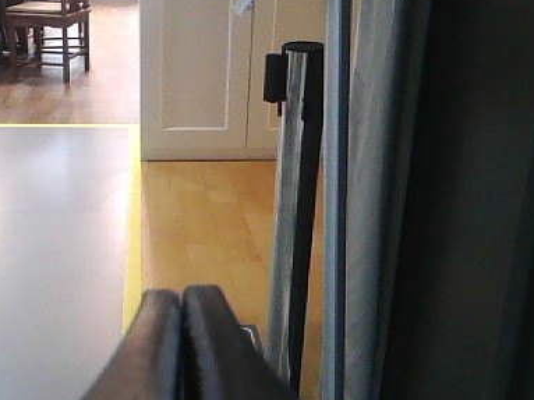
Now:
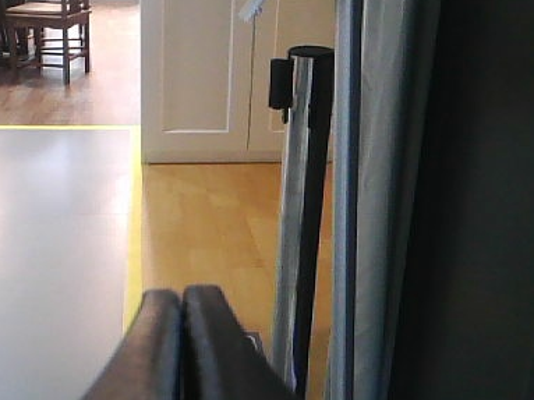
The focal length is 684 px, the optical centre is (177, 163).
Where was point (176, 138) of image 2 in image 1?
[175, 136]
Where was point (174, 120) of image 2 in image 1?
[173, 118]
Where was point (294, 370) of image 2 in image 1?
[289, 360]
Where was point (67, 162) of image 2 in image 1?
[67, 159]
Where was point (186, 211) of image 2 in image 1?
[184, 207]
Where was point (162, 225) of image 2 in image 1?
[161, 221]
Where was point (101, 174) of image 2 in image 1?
[100, 172]
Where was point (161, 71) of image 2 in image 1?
[159, 70]
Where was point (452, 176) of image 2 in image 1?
[442, 168]
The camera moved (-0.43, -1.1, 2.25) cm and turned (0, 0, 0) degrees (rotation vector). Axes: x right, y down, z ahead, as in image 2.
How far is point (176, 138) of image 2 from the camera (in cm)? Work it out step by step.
Match in image 1: (175, 136)
Lens distortion: small
Without the rotation = (175, 136) rotated by (0, 0, 0) degrees = (175, 136)
Disparity in y = 136 − 138 = -2 px, too small to triangulate
Depth by eye ≈ 336.9 cm
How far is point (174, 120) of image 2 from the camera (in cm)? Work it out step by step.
Match in image 1: (173, 118)
Lens distortion: small
Without the rotation = (173, 118) rotated by (0, 0, 0) degrees = (173, 118)
Disparity in y = 118 − 120 = -2 px, too small to triangulate
Depth by eye ≈ 337.5 cm
